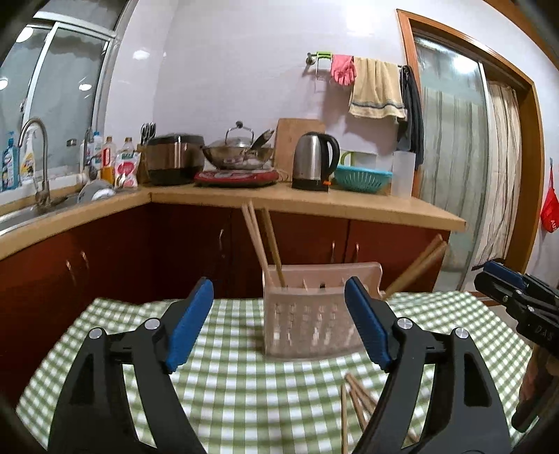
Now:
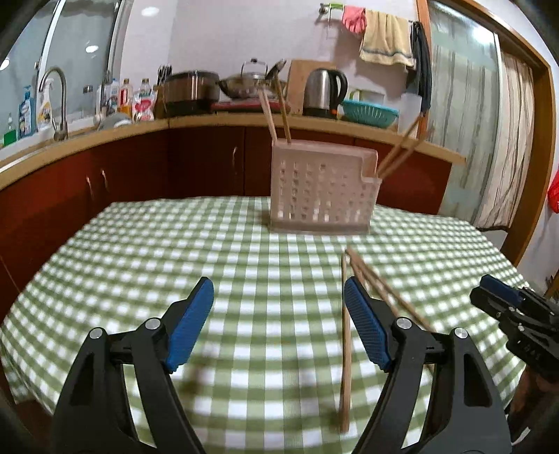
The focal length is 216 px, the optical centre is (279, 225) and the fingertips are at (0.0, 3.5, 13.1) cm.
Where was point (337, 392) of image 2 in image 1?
out of view
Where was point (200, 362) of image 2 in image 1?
out of view
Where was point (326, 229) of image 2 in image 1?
[324, 355]
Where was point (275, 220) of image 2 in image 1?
[271, 353]
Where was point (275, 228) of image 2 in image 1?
[270, 356]
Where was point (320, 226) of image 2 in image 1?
[318, 354]
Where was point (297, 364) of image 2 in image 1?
out of view
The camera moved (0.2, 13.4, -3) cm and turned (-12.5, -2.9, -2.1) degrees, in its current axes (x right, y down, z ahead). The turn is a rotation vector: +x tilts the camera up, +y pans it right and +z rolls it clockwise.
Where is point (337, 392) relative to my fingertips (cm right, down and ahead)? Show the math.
In image 1: out of view, so can't triangulate
Depth by eye ~ 13.7 cm
Right of the camera ~ 4.9 cm
Down from the camera ~ 14.2 cm
Offset = (right, down, depth) - fingertips = (4.9, 14.2, 13.7) - (0.0, 3.5, 13.1) = (4.9, 10.7, 0.6) cm
Between the fingers? no
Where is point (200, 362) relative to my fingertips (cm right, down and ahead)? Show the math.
In image 1: out of view, so can't triangulate
Depth by eye ~ 15.5 cm
Right of the camera ~ -7.1 cm
Down from the camera ~ 12.3 cm
Offset = (right, down, depth) - fingertips = (-7.1, 12.3, 15.5) - (0.0, 3.5, 13.1) = (-7.1, 8.8, 2.4) cm
Between the fingers? no
